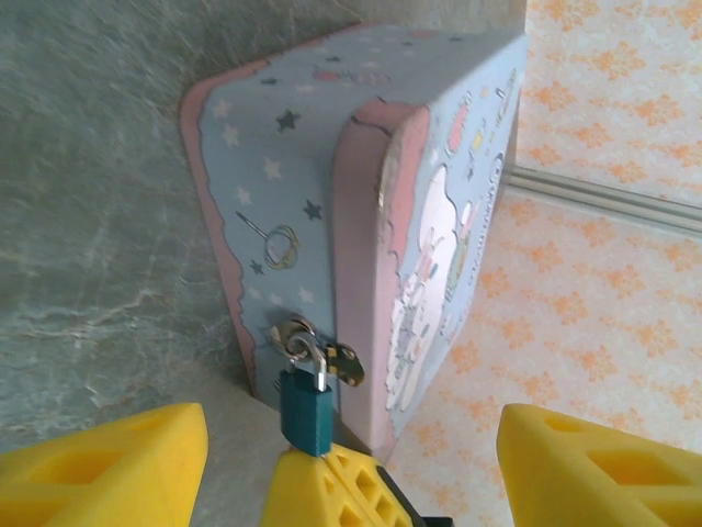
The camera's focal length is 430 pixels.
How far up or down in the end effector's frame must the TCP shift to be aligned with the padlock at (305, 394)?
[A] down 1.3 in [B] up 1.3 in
A
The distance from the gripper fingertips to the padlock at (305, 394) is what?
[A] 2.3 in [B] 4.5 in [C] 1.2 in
A
